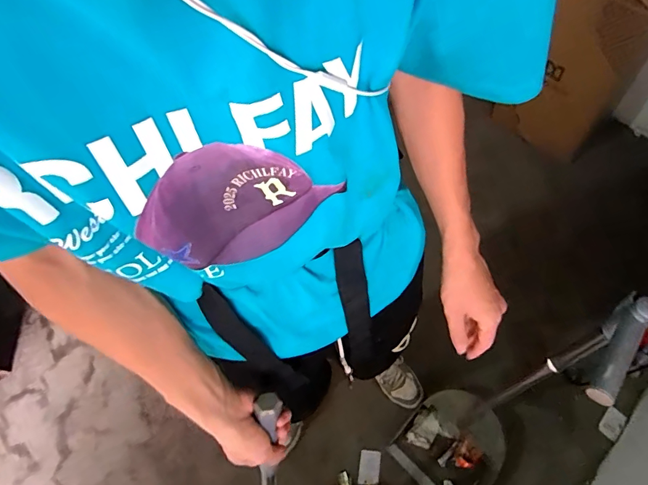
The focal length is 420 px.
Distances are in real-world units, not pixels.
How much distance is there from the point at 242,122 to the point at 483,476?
3.749ft

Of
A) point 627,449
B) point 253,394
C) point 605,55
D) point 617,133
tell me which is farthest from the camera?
point 617,133

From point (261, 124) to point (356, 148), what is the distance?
8.6 centimetres

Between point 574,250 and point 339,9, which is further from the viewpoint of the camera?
point 574,250

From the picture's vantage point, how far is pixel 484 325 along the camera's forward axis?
479mm

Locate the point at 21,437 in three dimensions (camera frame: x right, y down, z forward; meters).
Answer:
(-0.825, 0.540, 1.292)

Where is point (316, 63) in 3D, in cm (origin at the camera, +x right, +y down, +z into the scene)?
(-0.3, -9.6, 22.6)

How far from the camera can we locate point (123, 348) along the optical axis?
1.324ft

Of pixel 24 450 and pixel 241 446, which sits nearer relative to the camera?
pixel 241 446

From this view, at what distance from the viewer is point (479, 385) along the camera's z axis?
1.204 metres

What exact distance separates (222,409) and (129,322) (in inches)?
5.39

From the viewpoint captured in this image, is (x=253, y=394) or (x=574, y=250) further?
(x=574, y=250)

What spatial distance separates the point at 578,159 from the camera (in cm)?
150.2

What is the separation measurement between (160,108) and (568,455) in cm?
131.4

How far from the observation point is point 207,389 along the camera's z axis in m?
0.452

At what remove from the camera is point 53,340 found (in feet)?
4.609

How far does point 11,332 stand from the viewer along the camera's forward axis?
143.4 centimetres

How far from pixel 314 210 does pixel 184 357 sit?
0.226 meters

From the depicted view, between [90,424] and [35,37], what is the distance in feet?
4.499

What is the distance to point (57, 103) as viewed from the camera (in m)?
0.198

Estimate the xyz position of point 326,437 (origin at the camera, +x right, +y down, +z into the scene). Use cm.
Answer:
(1.2, 54.9, 119.9)

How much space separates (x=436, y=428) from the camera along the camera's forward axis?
1130 millimetres

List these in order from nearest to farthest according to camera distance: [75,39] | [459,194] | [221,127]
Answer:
1. [75,39]
2. [221,127]
3. [459,194]
